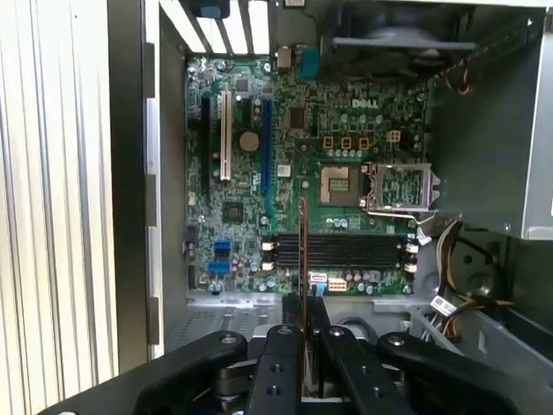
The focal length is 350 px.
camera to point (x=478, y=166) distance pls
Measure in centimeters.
Looks like 27.8 centimetres.

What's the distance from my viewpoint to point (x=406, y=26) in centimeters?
It's roughly 21.4 centimetres from the lens.

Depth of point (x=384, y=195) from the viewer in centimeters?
36.7 centimetres or so.

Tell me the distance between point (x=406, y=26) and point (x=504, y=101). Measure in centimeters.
My estimate is 9.6 centimetres.

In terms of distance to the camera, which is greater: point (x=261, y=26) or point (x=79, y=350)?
I think point (x=79, y=350).

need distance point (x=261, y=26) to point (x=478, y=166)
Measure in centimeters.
I'd say 20.7 centimetres.

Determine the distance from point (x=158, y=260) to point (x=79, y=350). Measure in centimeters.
Somewhere around 26.5 centimetres.

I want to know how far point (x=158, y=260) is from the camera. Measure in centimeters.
Its depth is about 22.0 centimetres.

